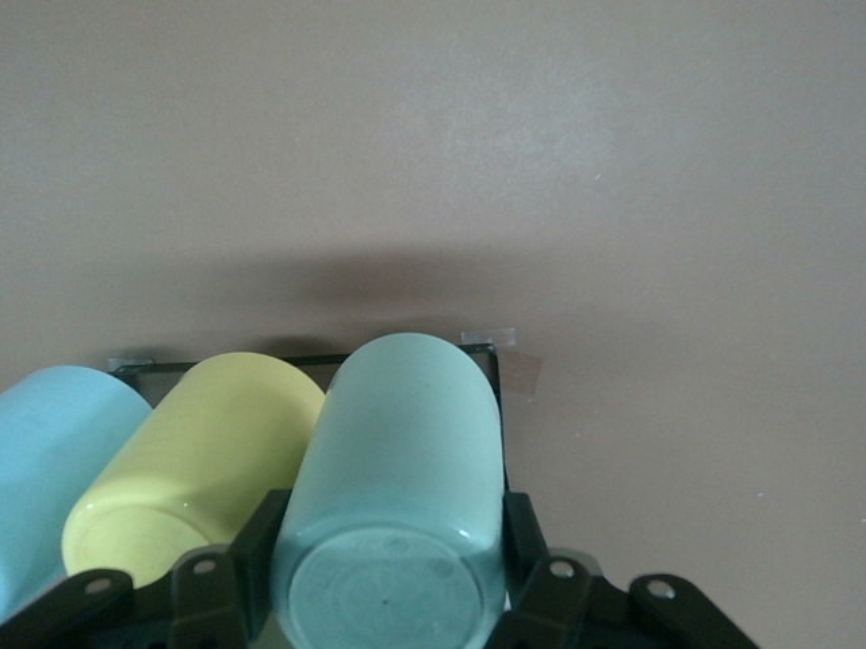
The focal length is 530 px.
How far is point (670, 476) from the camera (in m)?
0.317
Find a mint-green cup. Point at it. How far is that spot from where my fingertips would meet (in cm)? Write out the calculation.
Where the fingertips would meet: at (401, 517), depth: about 16.4 cm
Mint-green cup: at (393, 492), depth: about 12.2 cm
Ahead = object depth - fingertip depth = 12.2 - 16.4 = -4.2 cm
Right of the fingertips: about 0.1 cm
Down from the fingertips: about -2.1 cm
Straight-line distance = sqrt(ahead^2 + right^2 + down^2) = sqrt((-4.2)^2 + 0.1^2 + (-2.1)^2) = 4.7 cm
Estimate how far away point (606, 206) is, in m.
0.279
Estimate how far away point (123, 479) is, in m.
0.148
